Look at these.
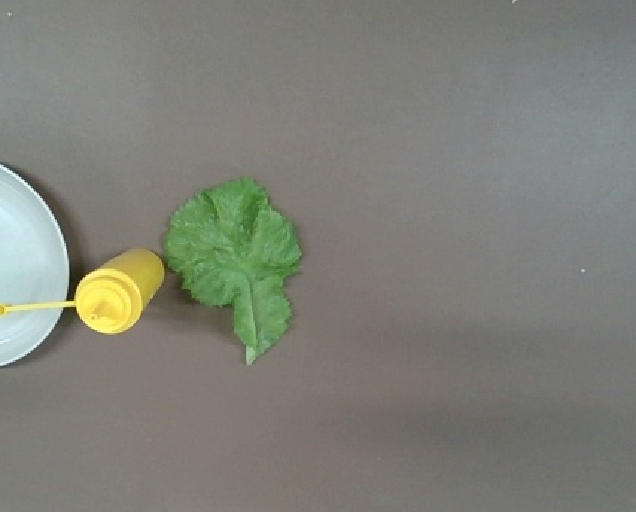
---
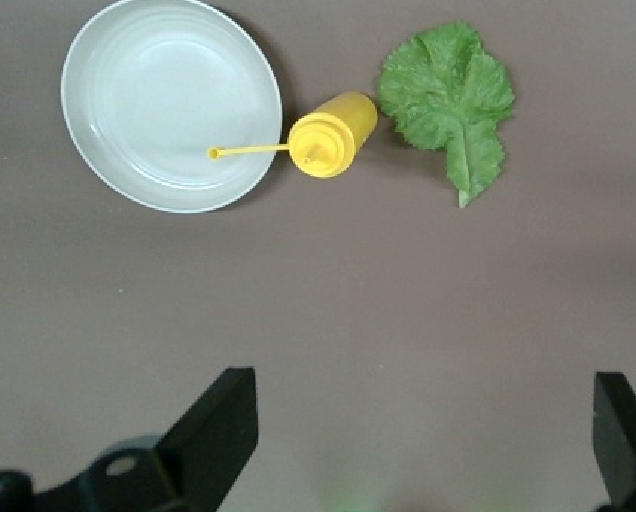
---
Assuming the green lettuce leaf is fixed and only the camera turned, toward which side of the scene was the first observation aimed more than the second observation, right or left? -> Right.
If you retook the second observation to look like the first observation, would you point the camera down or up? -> Up.
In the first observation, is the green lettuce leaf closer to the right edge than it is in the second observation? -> No.
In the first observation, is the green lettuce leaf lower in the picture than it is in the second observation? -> Yes.
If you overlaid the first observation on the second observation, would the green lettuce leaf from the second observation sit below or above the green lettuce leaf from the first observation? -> Above.
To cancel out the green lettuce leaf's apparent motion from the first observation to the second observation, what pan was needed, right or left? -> Right.
